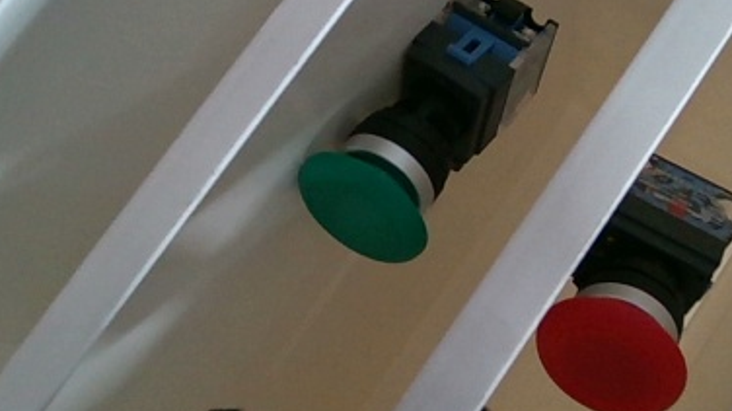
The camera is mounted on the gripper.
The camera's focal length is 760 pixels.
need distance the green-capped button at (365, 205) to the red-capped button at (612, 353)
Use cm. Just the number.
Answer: 7.4
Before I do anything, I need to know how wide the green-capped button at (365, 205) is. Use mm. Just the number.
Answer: 36
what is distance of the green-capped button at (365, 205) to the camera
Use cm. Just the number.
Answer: 19.2
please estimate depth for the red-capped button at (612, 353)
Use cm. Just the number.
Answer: 19.4
